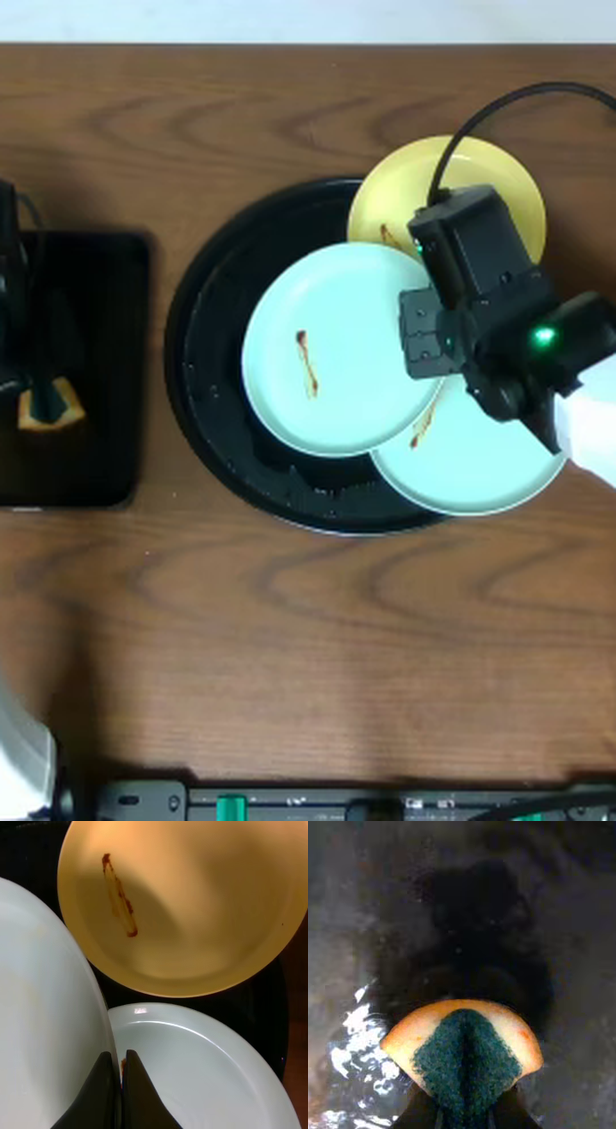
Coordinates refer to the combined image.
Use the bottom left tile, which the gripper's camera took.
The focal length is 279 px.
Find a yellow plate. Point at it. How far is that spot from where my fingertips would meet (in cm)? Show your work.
Where the fingertips would meet: at (113, 1075), depth ≈ 9.5 cm
Yellow plate: at (186, 898), depth ≈ 22.9 cm
Forward = object depth - fingertip depth = 22.9 - 9.5 = 13.4 cm
Right of the fingertips ≈ 5.9 cm
Down from the fingertips ≈ -9.7 cm
Straight-line distance = sqrt(forward^2 + right^2 + down^2) = sqrt(13.4^2 + 5.9^2 + (-9.7)^2) = 17.6 cm
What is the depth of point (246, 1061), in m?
0.198
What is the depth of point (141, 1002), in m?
0.212
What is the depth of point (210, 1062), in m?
0.204
